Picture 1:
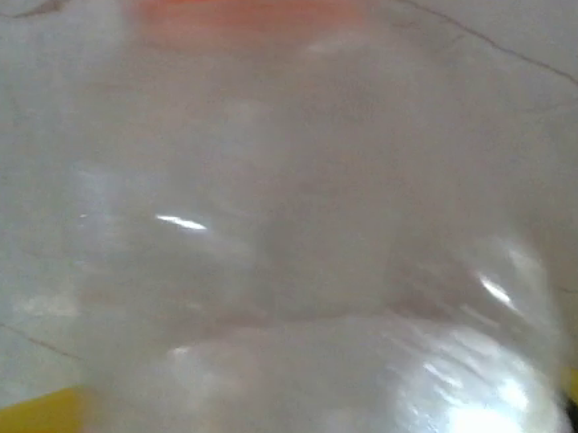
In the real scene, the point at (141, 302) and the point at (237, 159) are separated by 3.0 centimeters, point to point.
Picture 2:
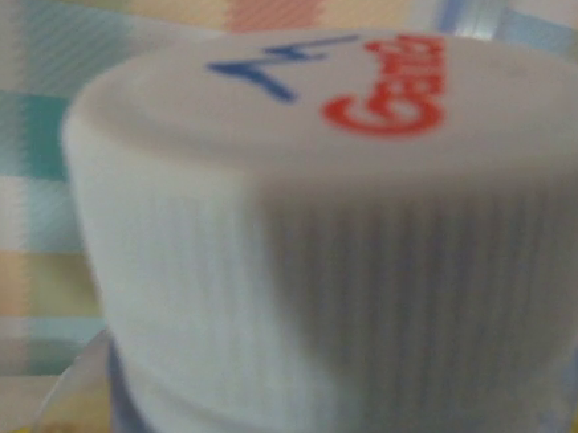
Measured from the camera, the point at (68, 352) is 65.2 centimeters away.
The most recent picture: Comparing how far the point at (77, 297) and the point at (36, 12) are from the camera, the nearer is the point at (36, 12).
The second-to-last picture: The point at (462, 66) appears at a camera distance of 7.7 centimeters.
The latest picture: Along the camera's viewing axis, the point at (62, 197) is 55.4 centimeters out.
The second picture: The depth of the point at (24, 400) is 61.2 centimeters.
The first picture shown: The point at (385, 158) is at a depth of 8.2 centimeters.
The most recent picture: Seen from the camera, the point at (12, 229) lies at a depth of 56.1 centimeters.
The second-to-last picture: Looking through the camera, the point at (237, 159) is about 8.5 centimeters away.
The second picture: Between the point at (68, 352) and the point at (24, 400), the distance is 6.6 centimeters.
